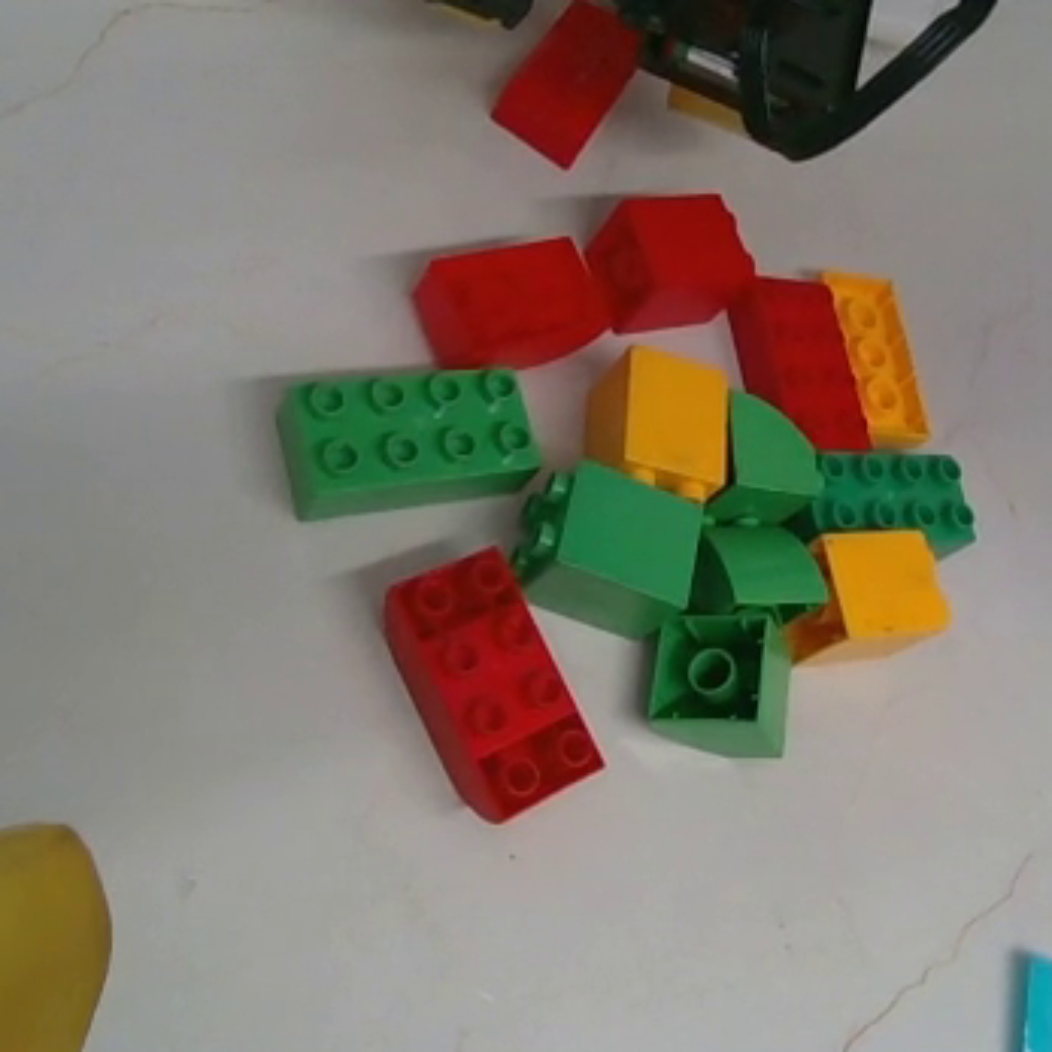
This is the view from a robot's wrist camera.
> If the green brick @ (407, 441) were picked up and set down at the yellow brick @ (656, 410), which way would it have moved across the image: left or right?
right
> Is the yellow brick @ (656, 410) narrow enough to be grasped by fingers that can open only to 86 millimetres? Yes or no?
yes
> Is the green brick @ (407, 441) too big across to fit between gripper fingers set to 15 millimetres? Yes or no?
yes
